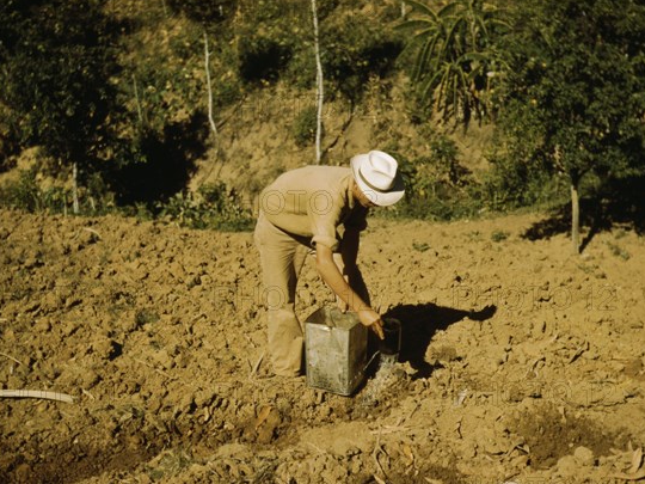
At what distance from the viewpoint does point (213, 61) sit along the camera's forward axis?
12.3 m

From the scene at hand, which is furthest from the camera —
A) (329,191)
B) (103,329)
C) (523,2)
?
(523,2)

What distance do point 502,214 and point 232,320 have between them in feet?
14.3

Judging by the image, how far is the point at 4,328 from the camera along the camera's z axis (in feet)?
17.5

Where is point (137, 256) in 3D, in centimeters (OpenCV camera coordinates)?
(-191, 15, 679)

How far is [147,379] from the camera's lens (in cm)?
474

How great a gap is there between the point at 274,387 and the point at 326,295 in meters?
1.47

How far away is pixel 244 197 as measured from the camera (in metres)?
10.1

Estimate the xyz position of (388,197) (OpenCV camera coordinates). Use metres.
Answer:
(0.39, -0.26, 3.84)

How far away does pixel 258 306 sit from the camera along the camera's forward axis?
5806 mm

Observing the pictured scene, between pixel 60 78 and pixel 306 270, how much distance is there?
4581mm

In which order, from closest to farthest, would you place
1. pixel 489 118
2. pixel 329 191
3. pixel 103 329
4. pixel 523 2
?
1. pixel 329 191
2. pixel 103 329
3. pixel 523 2
4. pixel 489 118

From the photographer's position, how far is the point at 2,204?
10.1m

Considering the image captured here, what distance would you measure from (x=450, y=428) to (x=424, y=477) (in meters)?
0.45

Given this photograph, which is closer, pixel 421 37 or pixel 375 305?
pixel 375 305

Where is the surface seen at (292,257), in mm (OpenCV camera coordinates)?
(-210, 107, 4511)

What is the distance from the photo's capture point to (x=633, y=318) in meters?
5.47

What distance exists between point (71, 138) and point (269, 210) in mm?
5717

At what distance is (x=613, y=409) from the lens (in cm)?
441

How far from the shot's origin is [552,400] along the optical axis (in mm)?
4467

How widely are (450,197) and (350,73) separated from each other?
3.30 metres

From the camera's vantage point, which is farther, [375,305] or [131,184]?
[131,184]
